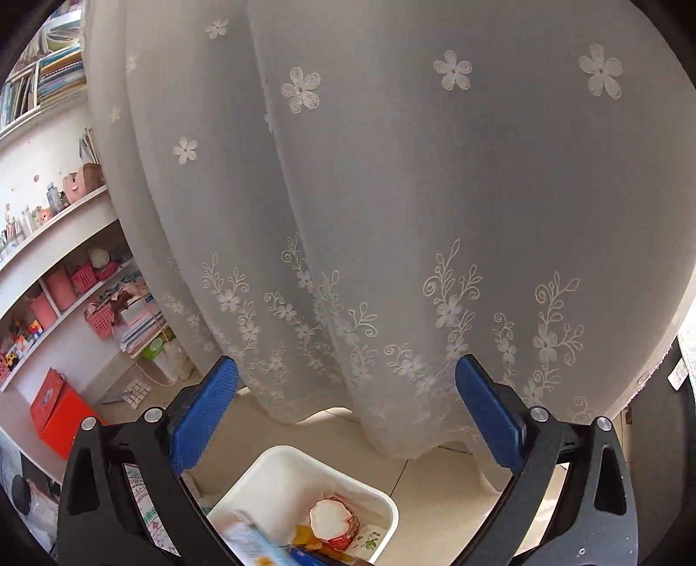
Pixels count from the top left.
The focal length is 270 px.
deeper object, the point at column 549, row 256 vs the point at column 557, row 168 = The point at column 549, row 256
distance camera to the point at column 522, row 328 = 24.7 cm
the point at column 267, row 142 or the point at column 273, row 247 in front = The point at column 267, row 142
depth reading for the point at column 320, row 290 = 30.1 cm
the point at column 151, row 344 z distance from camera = 73.1 cm
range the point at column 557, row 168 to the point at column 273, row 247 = 37.2 cm
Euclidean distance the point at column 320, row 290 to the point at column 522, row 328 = 23.2 cm
